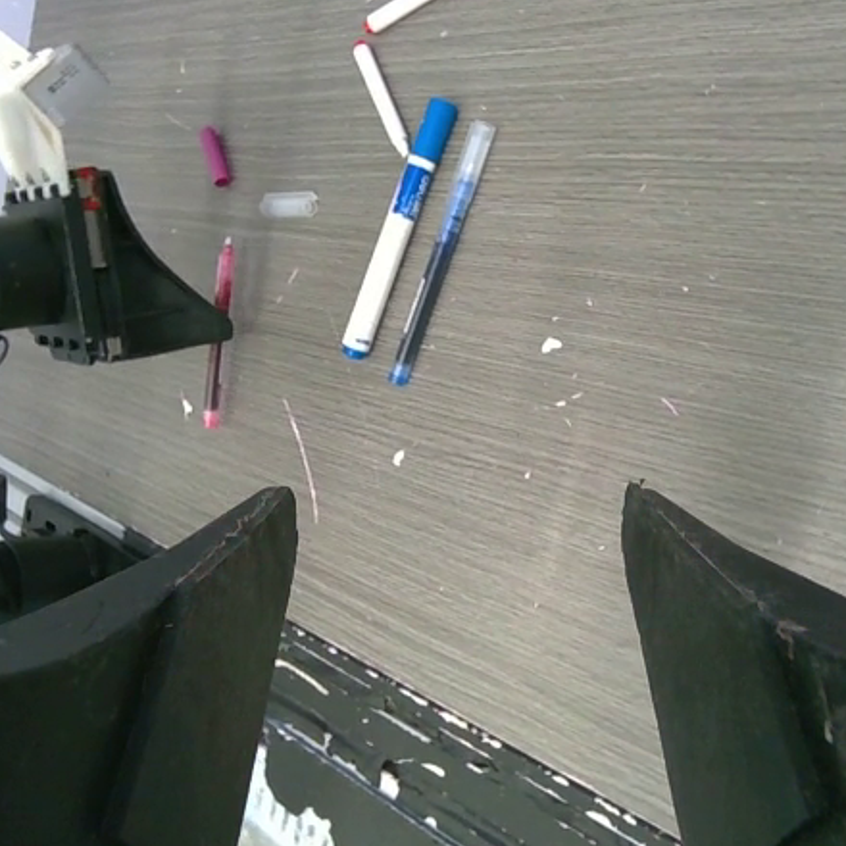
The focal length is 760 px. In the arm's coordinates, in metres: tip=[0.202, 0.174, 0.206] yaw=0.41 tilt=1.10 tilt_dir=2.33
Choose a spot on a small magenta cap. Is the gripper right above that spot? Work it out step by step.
Small magenta cap: pixel (210, 139)
Where the gripper would land: (724, 494)
Gap right in the image ≈ -0.320 m
Gap up in the image ≈ 0.235 m
Image right, in the arm's axes = (cos(yaw), sin(yaw)) = (cos(0.41), sin(0.41)) = (0.917, 0.399)
Image up, in the arm's axes = (-sin(yaw), cos(yaw)) = (-0.399, 0.917)
Move = gap right × image right + gap up × image up = -0.320 × (0.917, 0.399) + 0.235 × (-0.399, 0.917) = (-0.387, 0.088) m
Goal = tip + move = (0.202, 0.174) + (-0.387, 0.088) = (-0.185, 0.262) m
Distance to move = √((-0.387)² + 0.088²) = 0.397 m
Lined up (within 0.02 m)? 0.397 ≥ 0.02, so no
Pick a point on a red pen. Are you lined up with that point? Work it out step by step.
Red pen: pixel (214, 393)
Where the gripper would land: (724, 494)
Gap right in the image ≈ -0.314 m
Gap up in the image ≈ 0.065 m
Image right, in the arm's axes = (cos(yaw), sin(yaw)) = (cos(0.41), sin(0.41)) = (0.917, 0.399)
Image up, in the arm's axes = (-sin(yaw), cos(yaw)) = (-0.399, 0.917)
Move = gap right × image right + gap up × image up = -0.314 × (0.917, 0.399) + 0.065 × (-0.399, 0.917) = (-0.314, -0.066) m
Goal = tip + move = (0.202, 0.174) + (-0.314, -0.066) = (-0.112, 0.108) m
Distance to move = √((-0.314)² + (-0.066)²) = 0.321 m
Lined up (within 0.02 m)? 0.321 ≥ 0.02, so no
